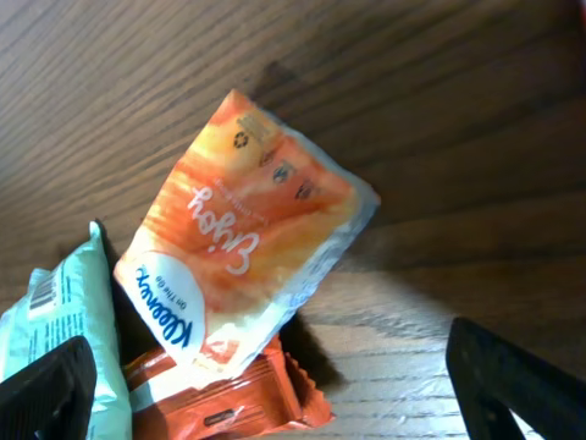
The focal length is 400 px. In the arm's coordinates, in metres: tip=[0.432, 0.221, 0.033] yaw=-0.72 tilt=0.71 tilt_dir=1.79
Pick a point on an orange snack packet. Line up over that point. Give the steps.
Orange snack packet: at (259, 403)
Spot straight below the gripper: (333, 322)
Offset right in the image ~ -0.018 m
Offset up in the image ~ -0.025 m
Image right, in the arm's axes = (cos(yaw), sin(yaw)) = (cos(-0.72), sin(-0.72)) = (0.752, -0.659)
Image up, in the arm's axes = (-sin(yaw), cos(yaw)) = (0.659, 0.752)
Move = offset right * image right + offset up * image up = -0.018 * (0.752, -0.659) + (-0.025) * (0.659, 0.752) = (-0.030, -0.007) m
Target = tip + move = (0.432, 0.221) + (-0.030, -0.007) = (0.402, 0.214) m
Distance to move = sqrt((-0.030)**2 + (-0.007)**2) = 0.031 m
Lined up before the move (within 0.02 m)? 0.031 >= 0.02, so no
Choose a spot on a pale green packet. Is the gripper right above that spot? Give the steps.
Pale green packet: at (64, 309)
Spot straight below the gripper: (333, 322)
Offset right in the image ~ -0.111 m
Offset up in the image ~ -0.007 m (measured in the arm's xy plane; from this camera angle, the point appears above the landing spot)
Image right, in the arm's axes = (cos(yaw), sin(yaw)) = (cos(-0.72), sin(-0.72)) = (0.752, -0.659)
Image up, in the arm's axes = (-sin(yaw), cos(yaw)) = (0.659, 0.752)
Move = offset right * image right + offset up * image up = -0.111 * (0.752, -0.659) + (-0.007) * (0.659, 0.752) = (-0.088, 0.068) m
Target = tip + move = (0.432, 0.221) + (-0.088, 0.068) = (0.344, 0.289) m
Distance to move = sqrt((-0.088)**2 + 0.068**2) = 0.111 m
Lined up (within 0.02 m)? 0.111 >= 0.02, so no
